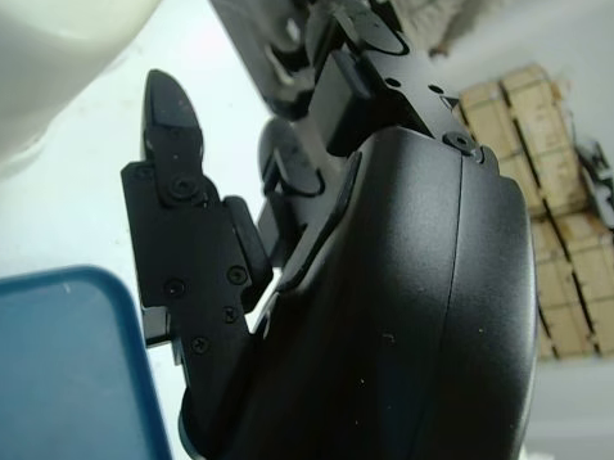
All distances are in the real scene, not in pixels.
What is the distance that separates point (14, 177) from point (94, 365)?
128mm

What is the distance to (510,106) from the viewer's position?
301.2cm

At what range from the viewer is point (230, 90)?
0.48 m

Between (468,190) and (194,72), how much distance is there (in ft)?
1.37

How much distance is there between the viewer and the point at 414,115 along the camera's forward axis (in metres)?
0.09

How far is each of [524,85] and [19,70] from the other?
344.7 centimetres

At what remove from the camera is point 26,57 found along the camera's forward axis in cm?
8.3

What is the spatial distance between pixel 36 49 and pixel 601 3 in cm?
382.0

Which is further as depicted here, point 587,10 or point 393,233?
point 587,10

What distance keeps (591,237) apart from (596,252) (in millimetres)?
131

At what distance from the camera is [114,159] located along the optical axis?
11.55 inches

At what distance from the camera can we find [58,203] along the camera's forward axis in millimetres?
243

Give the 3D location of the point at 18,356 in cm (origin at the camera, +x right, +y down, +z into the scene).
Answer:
(-15.7, 6.9, 19.6)

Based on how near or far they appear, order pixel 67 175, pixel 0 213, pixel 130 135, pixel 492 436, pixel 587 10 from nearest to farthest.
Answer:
1. pixel 492 436
2. pixel 0 213
3. pixel 67 175
4. pixel 130 135
5. pixel 587 10

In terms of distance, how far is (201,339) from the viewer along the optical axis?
68mm

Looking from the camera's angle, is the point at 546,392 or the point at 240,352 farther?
the point at 546,392

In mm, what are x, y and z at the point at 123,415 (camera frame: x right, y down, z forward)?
(-117, 119, 240)

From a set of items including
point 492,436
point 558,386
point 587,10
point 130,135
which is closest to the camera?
point 492,436

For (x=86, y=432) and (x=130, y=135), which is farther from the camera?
(x=130, y=135)

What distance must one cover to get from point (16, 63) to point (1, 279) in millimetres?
164

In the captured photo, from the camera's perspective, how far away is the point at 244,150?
47.4cm

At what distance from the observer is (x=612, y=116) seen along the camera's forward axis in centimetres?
303.1

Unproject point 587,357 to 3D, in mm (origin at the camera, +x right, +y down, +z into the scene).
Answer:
(2261, 1033, 3411)
